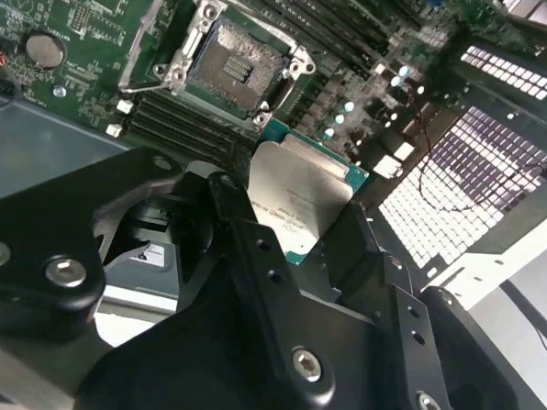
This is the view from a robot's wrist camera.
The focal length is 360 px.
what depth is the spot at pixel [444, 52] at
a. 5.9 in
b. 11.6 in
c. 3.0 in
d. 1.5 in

b

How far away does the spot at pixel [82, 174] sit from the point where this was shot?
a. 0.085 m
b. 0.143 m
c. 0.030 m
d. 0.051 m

a

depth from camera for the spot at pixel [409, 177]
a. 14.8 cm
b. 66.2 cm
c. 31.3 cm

c

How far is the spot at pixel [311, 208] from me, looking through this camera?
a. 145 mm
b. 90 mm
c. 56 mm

a

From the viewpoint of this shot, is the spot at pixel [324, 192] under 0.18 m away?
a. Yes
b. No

a

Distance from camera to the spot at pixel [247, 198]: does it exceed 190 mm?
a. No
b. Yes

a

